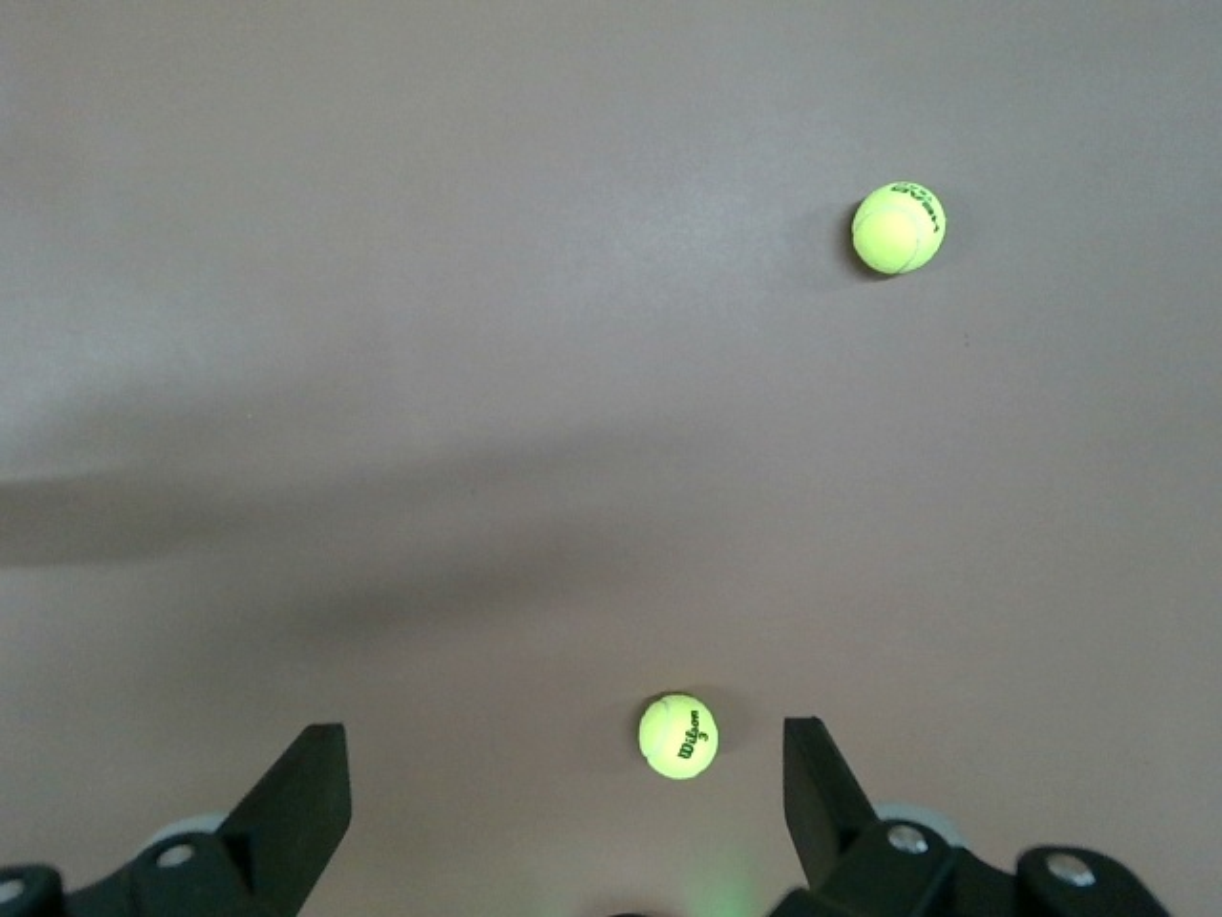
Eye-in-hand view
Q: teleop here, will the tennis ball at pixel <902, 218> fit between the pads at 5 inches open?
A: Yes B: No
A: A
